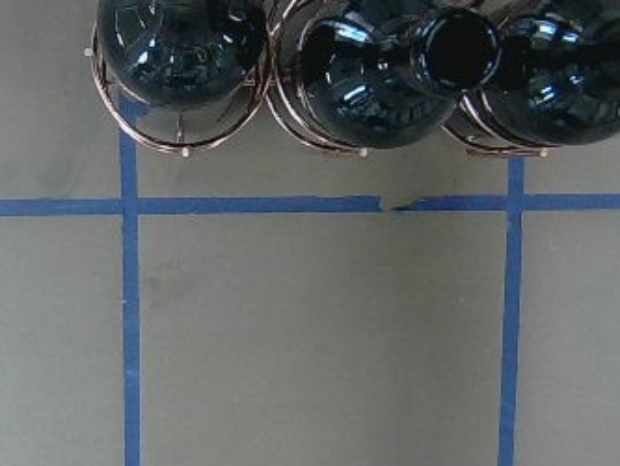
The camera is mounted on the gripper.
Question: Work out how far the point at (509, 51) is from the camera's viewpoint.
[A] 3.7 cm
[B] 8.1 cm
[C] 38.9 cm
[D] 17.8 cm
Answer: [C]

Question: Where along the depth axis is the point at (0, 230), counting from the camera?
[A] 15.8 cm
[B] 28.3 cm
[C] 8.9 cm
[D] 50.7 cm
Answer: [D]

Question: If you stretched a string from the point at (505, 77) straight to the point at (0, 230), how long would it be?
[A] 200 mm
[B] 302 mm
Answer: [B]

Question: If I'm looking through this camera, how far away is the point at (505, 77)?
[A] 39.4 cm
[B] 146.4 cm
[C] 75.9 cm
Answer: [A]

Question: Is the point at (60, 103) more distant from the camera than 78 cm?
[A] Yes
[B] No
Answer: [B]

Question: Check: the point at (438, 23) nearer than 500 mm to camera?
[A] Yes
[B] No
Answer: [A]

